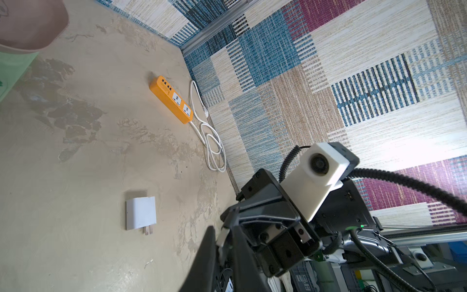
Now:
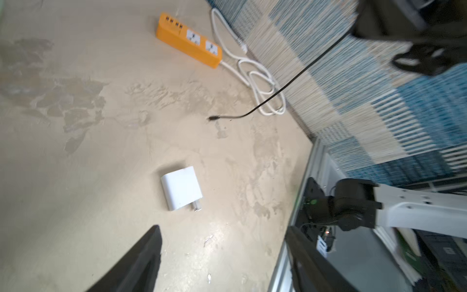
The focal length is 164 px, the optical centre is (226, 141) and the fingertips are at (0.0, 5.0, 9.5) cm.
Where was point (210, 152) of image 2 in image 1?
[166, 188]
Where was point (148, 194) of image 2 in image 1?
[113, 211]
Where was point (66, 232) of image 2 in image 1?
[39, 229]
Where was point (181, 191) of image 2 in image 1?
[142, 215]
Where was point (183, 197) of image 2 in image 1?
[142, 220]
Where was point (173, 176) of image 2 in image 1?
[139, 201]
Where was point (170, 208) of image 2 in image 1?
[128, 228]
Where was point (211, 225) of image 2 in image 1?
[154, 251]
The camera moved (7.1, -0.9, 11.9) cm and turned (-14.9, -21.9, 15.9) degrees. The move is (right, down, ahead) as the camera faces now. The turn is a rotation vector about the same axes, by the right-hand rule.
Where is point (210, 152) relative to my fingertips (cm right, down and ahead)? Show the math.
Match in image 1: (166, 188)
Lens distortion: small
Corrected for the turn = (166, 188) rotated by (14.9, 21.9, -15.9) degrees = (240, 148)
Disparity in x = 240 − 210 = 30 px
Pixels from centre = 240 − 226 = 14 px
Depth = (focal length × move right − pixels from centre × move ahead) ÷ disparity = (164 × 7.1 − 14 × 11.9) ÷ 30 = (1164.4 − 166.6) ÷ 30 = 997.8 ÷ 30 = 33.3 cm
Right of the camera ≈ -3.2 cm
Down from the camera ≈ 2.0 cm
Offset = (right, down, depth) − fingertips = (-3.2, 2.0, 33.3) − (0.0, 5.0, 9.5) = (-3.2, -3.0, 23.8) cm
Would closing now pinch that exact spot? no
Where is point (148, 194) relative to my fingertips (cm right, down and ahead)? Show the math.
Match in image 1: (113, 211)
Lens distortion: small
Corrected for the turn = (113, 211) rotated by (14.9, 21.9, -15.9) degrees = (206, 173)
Disparity in x = 206 − 148 = 58 px
Pixels from centre = 206 − 226 = -20 px
Depth = (focal length × move right − pixels from centre × move ahead) ÷ disparity = (164 × 7.1 − (-20) × 11.9) ÷ 58 = (1164.4 − (-238)) ÷ 58 = 1402.4 ÷ 58 = 24.2 cm
Right of the camera ≈ -11.4 cm
Down from the camera ≈ 7.2 cm
Offset = (right, down, depth) − fingertips = (-11.4, 7.2, 24.2) − (0.0, 5.0, 9.5) = (-11.4, 2.2, 14.7) cm
Would closing now pinch that exact spot? no
